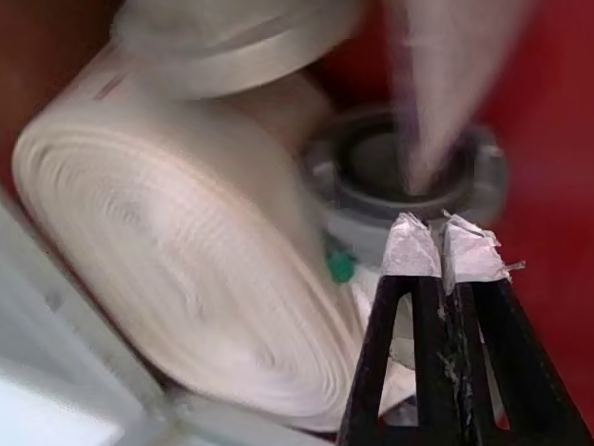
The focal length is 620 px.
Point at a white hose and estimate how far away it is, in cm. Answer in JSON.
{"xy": [157, 182], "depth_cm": 28.5}
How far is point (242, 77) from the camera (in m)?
0.222
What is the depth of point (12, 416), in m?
0.582
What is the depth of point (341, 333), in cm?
35.8
